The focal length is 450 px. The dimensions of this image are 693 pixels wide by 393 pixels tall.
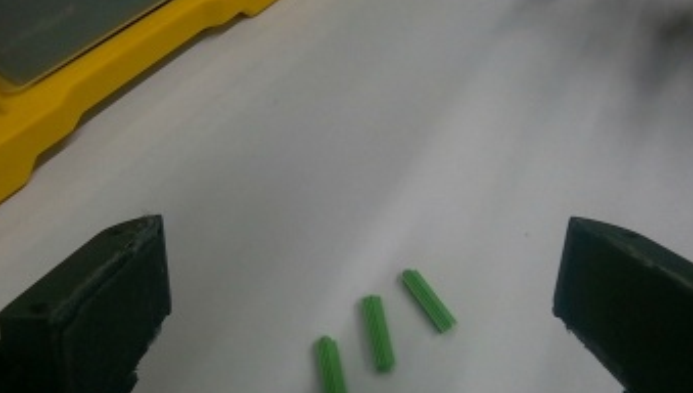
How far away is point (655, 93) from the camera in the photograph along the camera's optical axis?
263mm

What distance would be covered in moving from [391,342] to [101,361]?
10.9 centimetres

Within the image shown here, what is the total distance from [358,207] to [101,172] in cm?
10.8

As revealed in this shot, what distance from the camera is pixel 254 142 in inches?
7.88

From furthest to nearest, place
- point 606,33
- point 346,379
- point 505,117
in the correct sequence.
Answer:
point 606,33, point 505,117, point 346,379

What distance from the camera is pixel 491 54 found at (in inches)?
10.33

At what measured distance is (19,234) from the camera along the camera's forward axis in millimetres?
157

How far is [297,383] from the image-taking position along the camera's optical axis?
0.479ft

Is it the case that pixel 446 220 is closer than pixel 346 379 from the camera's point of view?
No

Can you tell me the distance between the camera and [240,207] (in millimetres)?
180

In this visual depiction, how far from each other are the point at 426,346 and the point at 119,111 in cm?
16.6

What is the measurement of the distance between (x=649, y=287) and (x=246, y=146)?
0.161 m

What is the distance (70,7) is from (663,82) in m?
0.308

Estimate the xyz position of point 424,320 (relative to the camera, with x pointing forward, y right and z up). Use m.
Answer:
(0.165, 0.029, -0.046)

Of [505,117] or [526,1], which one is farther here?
[526,1]

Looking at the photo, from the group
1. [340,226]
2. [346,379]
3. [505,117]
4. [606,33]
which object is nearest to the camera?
[346,379]

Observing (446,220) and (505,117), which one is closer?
(446,220)

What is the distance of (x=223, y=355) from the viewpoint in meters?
0.147

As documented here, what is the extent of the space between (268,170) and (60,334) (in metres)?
0.138

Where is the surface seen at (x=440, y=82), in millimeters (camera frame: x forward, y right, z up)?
(242, 50, 61)

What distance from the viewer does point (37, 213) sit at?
163 mm

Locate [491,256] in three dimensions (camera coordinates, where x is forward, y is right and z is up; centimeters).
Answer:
(18.5, 5.9, -2.5)

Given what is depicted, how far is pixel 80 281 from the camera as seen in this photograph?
0.066 meters
